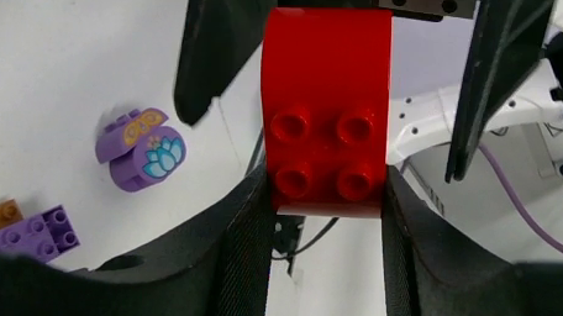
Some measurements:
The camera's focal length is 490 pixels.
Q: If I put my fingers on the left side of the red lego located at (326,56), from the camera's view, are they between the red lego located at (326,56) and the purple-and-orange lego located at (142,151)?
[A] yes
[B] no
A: [A]
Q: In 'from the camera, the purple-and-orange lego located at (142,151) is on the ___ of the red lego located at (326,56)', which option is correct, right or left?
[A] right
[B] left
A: [B]
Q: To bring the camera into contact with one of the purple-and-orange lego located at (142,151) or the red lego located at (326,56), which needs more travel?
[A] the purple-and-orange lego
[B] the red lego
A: [A]
